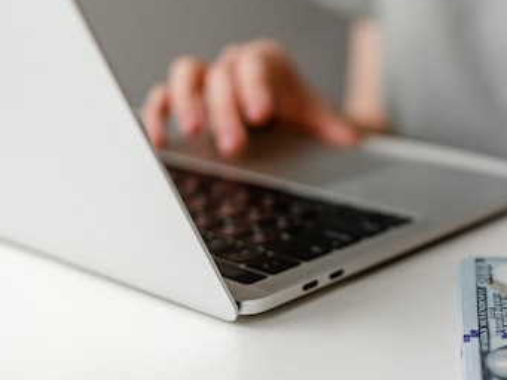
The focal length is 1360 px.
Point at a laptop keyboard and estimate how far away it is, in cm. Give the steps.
Location: (269, 224)
Endpoints: (189, 213), (409, 221)
Size in the image = sqrt((409 - 189)**2 + (221 - 213)**2) = 220 px
Real size ~ 8.8 cm
Distance from the camera = focal length * real size / size in the image = 1360 * 8.8 / 220 = 54.4 cm
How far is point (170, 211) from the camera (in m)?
0.428
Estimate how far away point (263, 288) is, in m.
0.476
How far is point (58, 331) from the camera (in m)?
0.465
